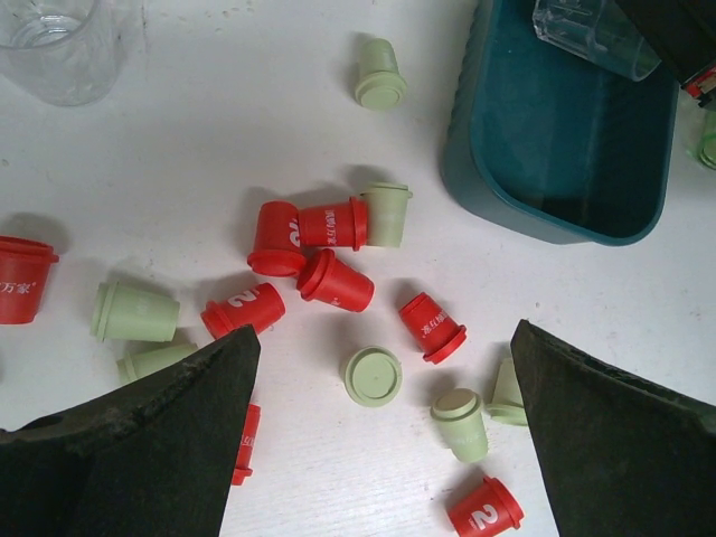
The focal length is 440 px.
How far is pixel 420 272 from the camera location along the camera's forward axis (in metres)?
0.322

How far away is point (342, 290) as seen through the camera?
0.907 ft

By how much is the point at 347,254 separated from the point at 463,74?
165 millimetres

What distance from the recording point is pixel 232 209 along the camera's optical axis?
0.945 feet

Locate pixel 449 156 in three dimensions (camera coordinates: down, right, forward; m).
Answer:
(-0.081, 0.064, 0.311)

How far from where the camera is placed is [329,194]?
0.308 metres

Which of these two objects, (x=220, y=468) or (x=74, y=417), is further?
(x=220, y=468)

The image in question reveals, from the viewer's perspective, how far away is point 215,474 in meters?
0.109

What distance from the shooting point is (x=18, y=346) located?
9.69 inches

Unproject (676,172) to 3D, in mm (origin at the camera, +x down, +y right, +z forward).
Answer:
(-93, 302, 412)

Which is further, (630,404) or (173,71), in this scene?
(173,71)

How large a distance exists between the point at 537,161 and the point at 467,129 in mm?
116

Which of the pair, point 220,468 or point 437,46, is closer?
point 220,468

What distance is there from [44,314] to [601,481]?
28.4cm

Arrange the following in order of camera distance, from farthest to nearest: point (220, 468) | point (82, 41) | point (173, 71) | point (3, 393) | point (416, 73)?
point (416, 73) > point (173, 71) > point (3, 393) > point (82, 41) > point (220, 468)

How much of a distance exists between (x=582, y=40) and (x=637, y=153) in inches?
3.76

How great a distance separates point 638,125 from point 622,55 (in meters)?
0.054

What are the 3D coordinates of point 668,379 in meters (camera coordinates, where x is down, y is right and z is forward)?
(0.096, 0.271, 0.378)

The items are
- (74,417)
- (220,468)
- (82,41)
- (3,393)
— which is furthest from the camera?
(3,393)

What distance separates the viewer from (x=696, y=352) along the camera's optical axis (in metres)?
0.391

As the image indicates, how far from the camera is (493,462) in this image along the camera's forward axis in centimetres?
32.3

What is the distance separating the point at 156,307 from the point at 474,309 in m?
0.220

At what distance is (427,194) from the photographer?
33.0cm
